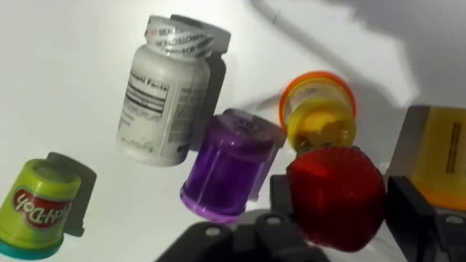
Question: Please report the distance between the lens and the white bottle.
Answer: 23.0 centimetres.

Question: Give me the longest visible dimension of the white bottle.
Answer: 8.6 centimetres.

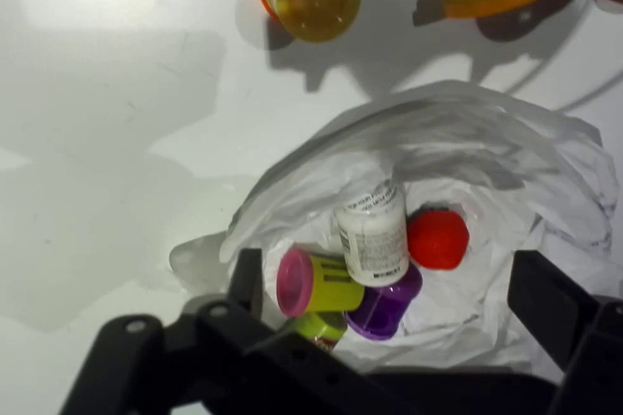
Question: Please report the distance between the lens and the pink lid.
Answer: 33.6 centimetres.

